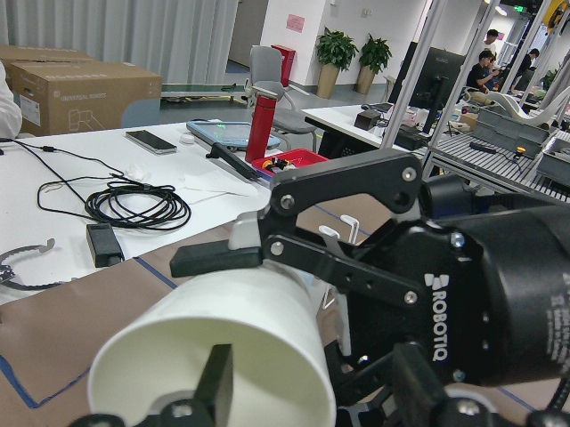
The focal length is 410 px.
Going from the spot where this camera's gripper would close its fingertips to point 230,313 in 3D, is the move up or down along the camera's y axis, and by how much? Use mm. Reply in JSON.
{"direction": "up", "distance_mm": 27}

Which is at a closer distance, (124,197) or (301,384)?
(301,384)

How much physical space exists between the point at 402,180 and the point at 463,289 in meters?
0.054

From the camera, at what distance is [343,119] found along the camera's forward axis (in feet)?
7.476

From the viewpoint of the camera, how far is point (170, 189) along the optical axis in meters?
1.042

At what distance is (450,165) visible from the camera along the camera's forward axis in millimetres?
1792

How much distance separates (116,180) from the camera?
1.051m

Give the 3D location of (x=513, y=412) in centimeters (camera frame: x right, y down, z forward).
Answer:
(32.6, 28.5, 59.3)

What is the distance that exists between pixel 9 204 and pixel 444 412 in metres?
0.975

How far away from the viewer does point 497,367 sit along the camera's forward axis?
160 millimetres

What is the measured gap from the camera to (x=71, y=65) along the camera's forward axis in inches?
112.73

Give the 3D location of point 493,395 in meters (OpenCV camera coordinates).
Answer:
(0.308, 0.269, 0.614)

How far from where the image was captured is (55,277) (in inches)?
27.82

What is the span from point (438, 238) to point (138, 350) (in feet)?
0.410

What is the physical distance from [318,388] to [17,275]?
710 millimetres

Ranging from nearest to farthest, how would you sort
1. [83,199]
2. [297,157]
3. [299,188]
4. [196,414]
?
[196,414] → [299,188] → [83,199] → [297,157]

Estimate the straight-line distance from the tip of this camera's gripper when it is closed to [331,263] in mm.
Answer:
39

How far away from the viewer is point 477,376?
0.564ft

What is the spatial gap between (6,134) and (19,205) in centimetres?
58.2

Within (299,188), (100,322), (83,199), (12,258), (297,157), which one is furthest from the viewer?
(297,157)

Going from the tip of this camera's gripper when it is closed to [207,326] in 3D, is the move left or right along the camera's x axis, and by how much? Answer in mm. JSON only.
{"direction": "left", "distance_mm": 44}

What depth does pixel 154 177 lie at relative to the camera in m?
1.119

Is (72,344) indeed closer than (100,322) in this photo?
Yes

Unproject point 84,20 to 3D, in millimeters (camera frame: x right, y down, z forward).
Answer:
(-1639, -1573, 3325)

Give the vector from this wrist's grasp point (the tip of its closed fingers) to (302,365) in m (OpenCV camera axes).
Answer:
(-0.007, 0.001, 0.001)

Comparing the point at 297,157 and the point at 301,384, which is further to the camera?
the point at 297,157

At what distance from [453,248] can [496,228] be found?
0.75 inches
